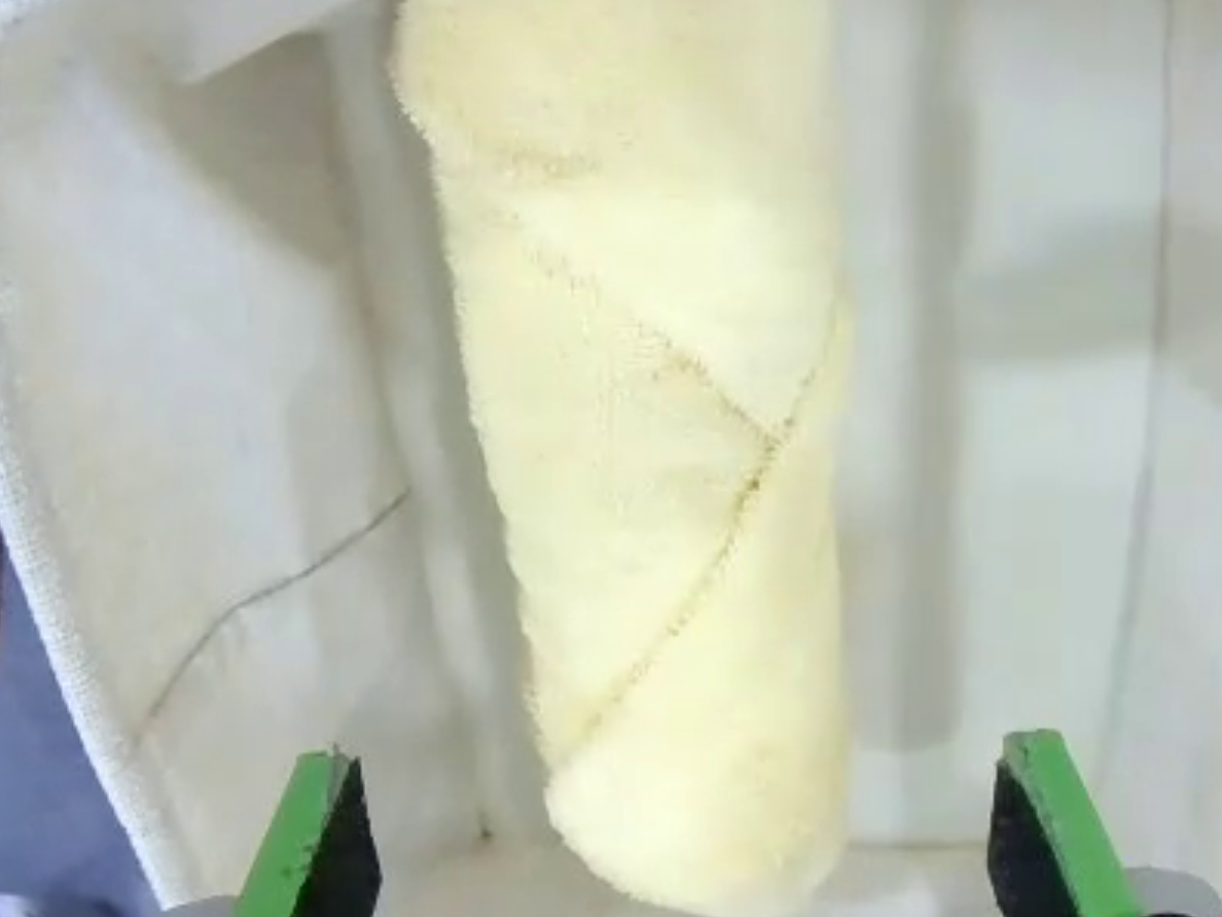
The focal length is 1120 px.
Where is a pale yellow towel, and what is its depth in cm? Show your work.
Position in the image: (652, 412)
Endpoints: (480, 438), (837, 416)
Span in the image = sqrt((837 - 480)**2 + (438 - 416)**2) = 358 px
True span ~ 7.0 cm
Distance from the camera = focal length * true span / span in the image = 1120 * 7.0 / 358 = 21.9 cm
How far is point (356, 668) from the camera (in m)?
0.268
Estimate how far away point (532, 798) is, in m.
0.342
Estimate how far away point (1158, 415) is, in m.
0.260
